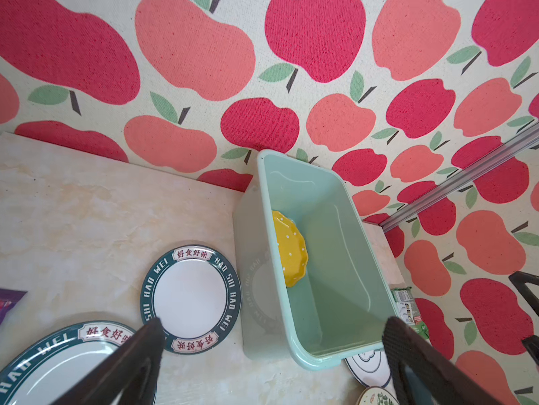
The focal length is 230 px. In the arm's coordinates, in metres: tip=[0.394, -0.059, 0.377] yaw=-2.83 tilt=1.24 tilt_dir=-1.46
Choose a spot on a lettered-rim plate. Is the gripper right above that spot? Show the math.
Lettered-rim plate: at (195, 345)
Going straight down, the gripper lands at: (150, 389)
Gap right in the image ≈ 0.052 m
Gap up in the image ≈ 0.055 m
Image right, in the arm's axes = (cos(yaw), sin(yaw)) = (cos(-2.83), sin(-2.83)) = (-0.952, -0.307)
Image up, in the arm's axes = (-sin(yaw), cos(yaw)) = (0.307, -0.952)
Move = gap right · image right + gap up · image up = 0.052 · (-0.952, -0.307) + 0.055 · (0.307, -0.952) = (-0.033, -0.068) m
Target = tip + move = (0.394, -0.059) + (-0.033, -0.068) = (0.361, -0.127) m
Length of the move = √((-0.033)² + (-0.068)²) = 0.076 m
Lined up (within 0.02 m)? 0.076 ≥ 0.02, so no
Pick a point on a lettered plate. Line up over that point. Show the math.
Lettered plate: at (191, 293)
Going straight down, the gripper lands at: (150, 389)
Gap right in the image ≈ 0.027 m
Gap up in the image ≈ 0.134 m
Image right, in the arm's axes = (cos(yaw), sin(yaw)) = (cos(-2.83), sin(-2.83)) = (-0.952, -0.307)
Image up, in the arm's axes = (-sin(yaw), cos(yaw)) = (0.307, -0.952)
Move = gap right · image right + gap up · image up = 0.027 · (-0.952, -0.307) + 0.134 · (0.307, -0.952) = (0.015, -0.136) m
Target = tip + move = (0.394, -0.059) + (0.015, -0.136) = (0.409, -0.195) m
Length of the move = √(0.015² + (-0.136)²) = 0.137 m
Lined up before the move (within 0.02 m)? 0.137 ≥ 0.02, so no
